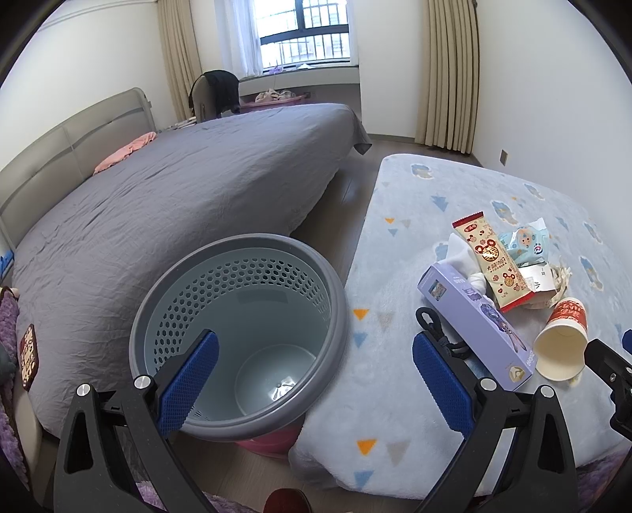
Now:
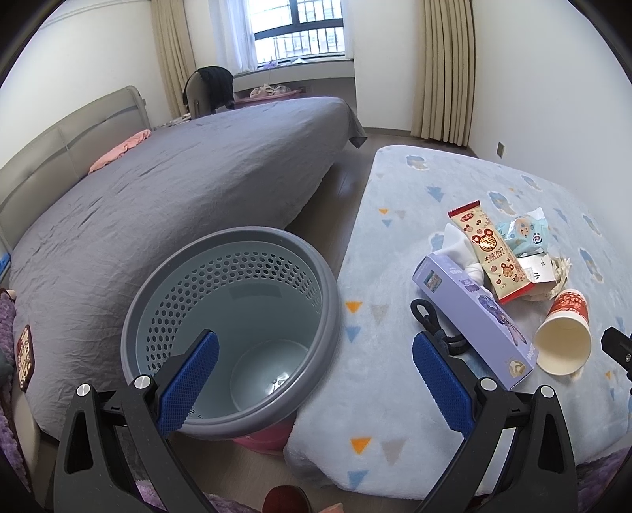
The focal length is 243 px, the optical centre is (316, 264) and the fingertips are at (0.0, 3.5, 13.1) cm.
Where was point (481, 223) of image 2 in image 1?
[484, 234]
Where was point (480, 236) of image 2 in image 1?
[483, 246]
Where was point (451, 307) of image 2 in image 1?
[455, 315]
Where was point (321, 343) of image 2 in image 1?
[330, 348]
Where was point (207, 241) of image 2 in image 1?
[216, 247]
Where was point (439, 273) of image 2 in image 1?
[443, 282]
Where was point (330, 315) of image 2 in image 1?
[338, 321]
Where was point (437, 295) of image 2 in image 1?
[441, 303]
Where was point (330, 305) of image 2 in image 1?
[338, 312]
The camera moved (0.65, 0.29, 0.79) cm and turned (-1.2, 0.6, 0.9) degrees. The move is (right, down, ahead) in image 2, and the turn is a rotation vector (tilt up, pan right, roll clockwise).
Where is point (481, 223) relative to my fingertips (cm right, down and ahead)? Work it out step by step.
Match in image 1: (484, 234)
Lens distortion: too large to triangulate
Estimated depth ≈ 23.4 cm
Right of the camera ≈ 19.3 cm
Down from the camera ≈ -4.7 cm
Offset = (right, down, depth) − fingertips = (19.3, -4.7, 23.4) − (0.0, 3.5, 13.1) = (19.3, -8.2, 10.3) cm
Would the fingertips close on that exact spot? no
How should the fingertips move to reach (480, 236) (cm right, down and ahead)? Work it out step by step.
Match in image 1: (483, 246)
Lens distortion: too large to triangulate
Estimated depth ≈ 22.8 cm
Right of the camera ≈ 18.6 cm
Down from the camera ≈ -3.2 cm
Offset = (right, down, depth) − fingertips = (18.6, -3.2, 22.8) − (0.0, 3.5, 13.1) = (18.6, -6.7, 9.7) cm
Would the fingertips close on that exact spot? no
